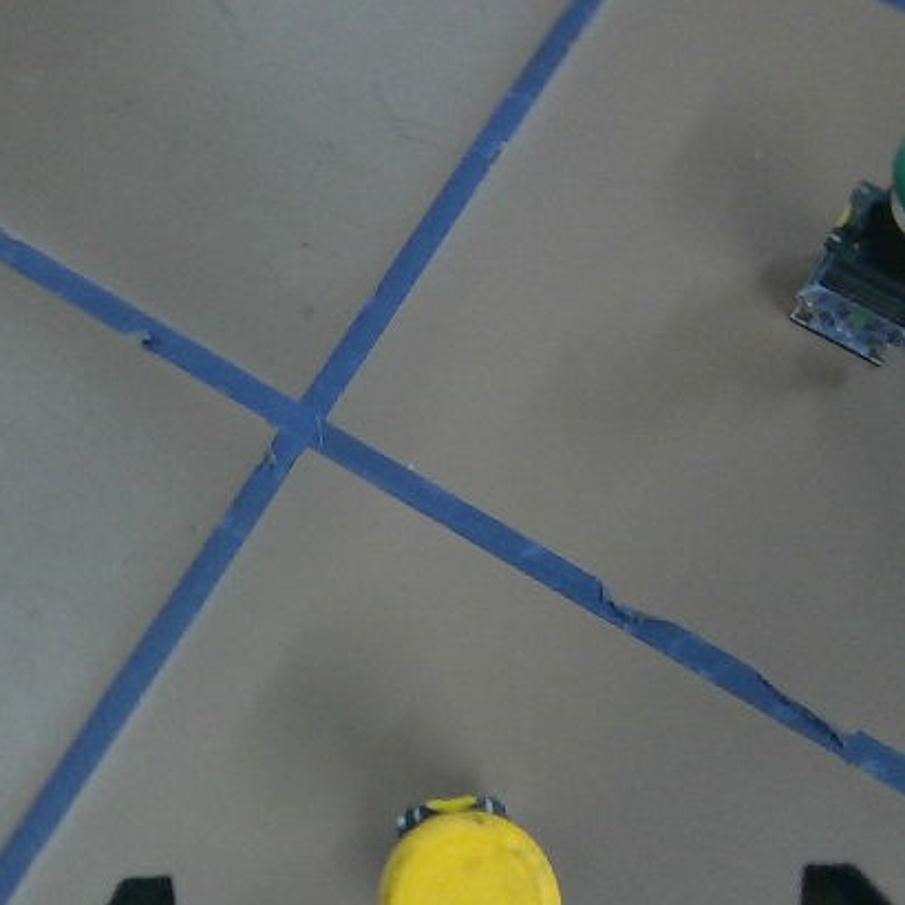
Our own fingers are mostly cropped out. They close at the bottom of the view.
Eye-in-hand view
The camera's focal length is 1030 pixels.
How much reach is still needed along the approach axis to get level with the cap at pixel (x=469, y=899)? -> about 2.0 inches
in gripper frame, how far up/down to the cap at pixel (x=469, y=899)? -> down: 1.0 inches
